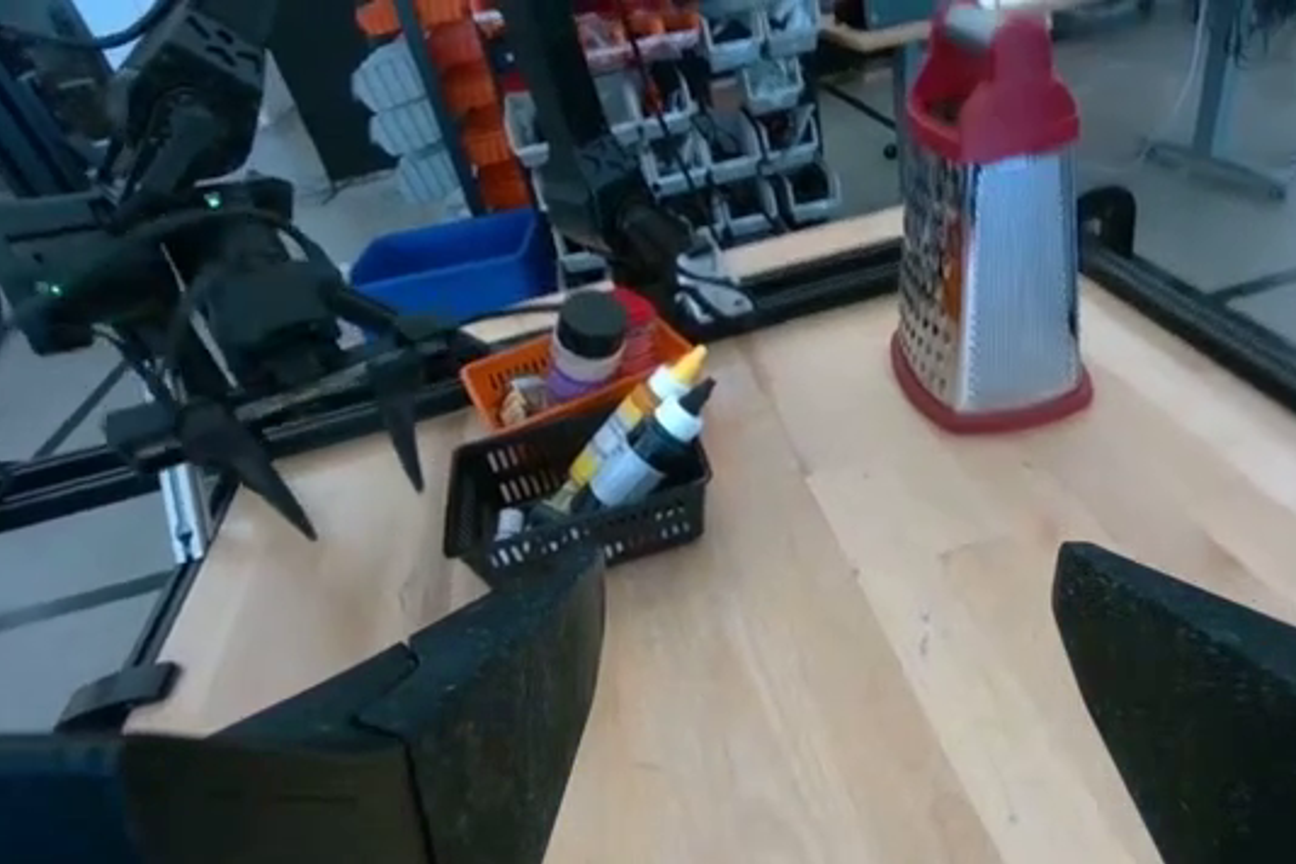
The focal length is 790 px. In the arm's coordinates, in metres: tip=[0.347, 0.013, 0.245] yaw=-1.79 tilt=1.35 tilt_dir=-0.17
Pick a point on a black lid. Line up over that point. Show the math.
Black lid: pixel (593, 319)
Spot straight below the gripper: below the picture
Offset right in the picture ≈ -0.145 m
Offset up in the picture ≈ 0.399 m
Picture right, in the arm's axes = (cos(yaw), sin(yaw)) = (cos(-1.79), sin(-1.79)) = (-0.217, -0.976)
Picture up, in the arm's axes = (-sin(yaw), cos(yaw)) = (0.976, -0.217)
Move = offset right × picture right + offset up × picture up = -0.145 × (-0.217, -0.976) + 0.399 × (0.976, -0.217) = (0.421, 0.055) m
New position = tip + move = (0.347, 0.013) + (0.421, 0.055) = (0.768, 0.068) m
Length of the move = √(0.421² + 0.055²) = 0.425 m
Lined up to begin with (within 0.02 m)? 0.425 ≥ 0.02, so no
